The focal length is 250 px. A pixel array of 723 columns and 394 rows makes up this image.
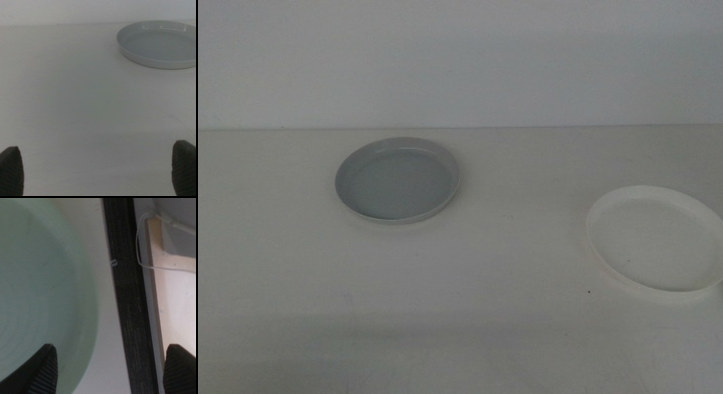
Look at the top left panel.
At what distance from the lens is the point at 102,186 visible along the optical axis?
0.250 meters

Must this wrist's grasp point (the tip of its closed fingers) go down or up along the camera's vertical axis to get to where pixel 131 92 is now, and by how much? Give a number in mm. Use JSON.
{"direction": "up", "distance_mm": 40}

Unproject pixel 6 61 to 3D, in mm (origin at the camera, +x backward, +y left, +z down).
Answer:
(-453, 170, -68)

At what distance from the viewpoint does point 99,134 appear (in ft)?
1.002

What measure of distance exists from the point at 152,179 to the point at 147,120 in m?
0.088

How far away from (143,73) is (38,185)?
0.837 ft

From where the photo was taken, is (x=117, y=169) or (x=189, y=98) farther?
(x=189, y=98)

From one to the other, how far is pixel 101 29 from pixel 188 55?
21.4 cm

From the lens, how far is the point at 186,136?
0.305 m

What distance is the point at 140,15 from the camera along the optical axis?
60.4cm

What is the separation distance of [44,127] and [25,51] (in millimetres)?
227

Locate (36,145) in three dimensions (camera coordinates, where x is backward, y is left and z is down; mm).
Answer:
(-292, 73, 56)

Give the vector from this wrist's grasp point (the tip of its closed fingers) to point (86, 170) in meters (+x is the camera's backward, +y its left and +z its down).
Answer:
(-0.145, 0.013, 0.046)

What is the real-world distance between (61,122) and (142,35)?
308 mm

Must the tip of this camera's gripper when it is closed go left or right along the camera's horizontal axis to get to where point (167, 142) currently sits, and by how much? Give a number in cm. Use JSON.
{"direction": "right", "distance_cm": 8.2}

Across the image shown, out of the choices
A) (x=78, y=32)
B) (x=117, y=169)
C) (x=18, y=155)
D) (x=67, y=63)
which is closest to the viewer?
(x=18, y=155)

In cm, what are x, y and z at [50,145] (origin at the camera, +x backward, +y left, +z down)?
(-29.2, 5.7, 5.6)

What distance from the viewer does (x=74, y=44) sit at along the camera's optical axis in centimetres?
51.3

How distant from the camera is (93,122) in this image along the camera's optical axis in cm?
32.4

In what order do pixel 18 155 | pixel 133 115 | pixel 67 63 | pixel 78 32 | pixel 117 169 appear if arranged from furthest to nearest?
1. pixel 78 32
2. pixel 67 63
3. pixel 133 115
4. pixel 117 169
5. pixel 18 155

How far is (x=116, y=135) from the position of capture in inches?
12.03

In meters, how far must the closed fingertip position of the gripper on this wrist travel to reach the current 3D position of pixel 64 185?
0.146

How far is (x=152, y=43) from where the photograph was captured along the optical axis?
19.92 inches

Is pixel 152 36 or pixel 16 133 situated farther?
pixel 152 36

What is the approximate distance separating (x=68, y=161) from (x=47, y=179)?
1.23 inches

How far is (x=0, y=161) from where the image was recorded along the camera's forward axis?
9.8 cm
